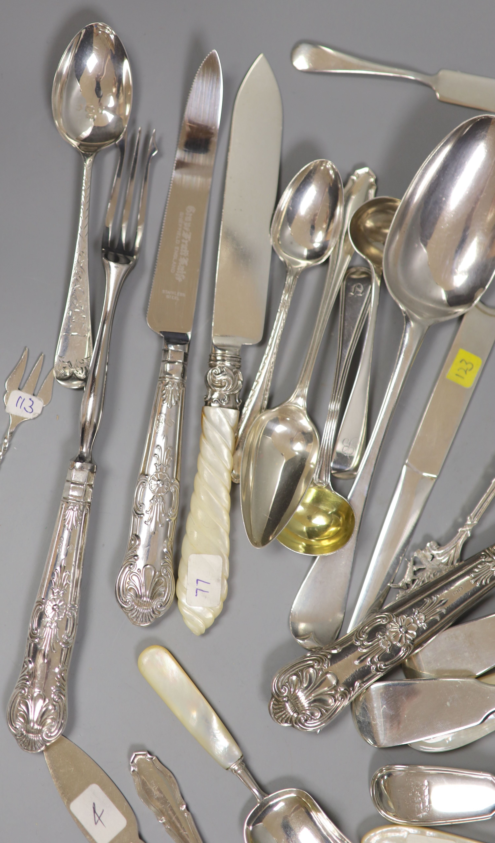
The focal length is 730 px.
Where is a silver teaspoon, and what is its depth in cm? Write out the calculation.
Pixel: (87, 132)
Edges: (71, 387), (97, 23)
Size in pixels = √((97 - 71)² + (387 - 23)²) = 365 px
Physical size ≈ 13.7 cm
Distance = focal length · physical size / size in pixels = 730 · 13.7 / 365 = 27.4 cm
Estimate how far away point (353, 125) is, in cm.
28.6
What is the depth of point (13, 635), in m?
0.261
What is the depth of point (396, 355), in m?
0.277
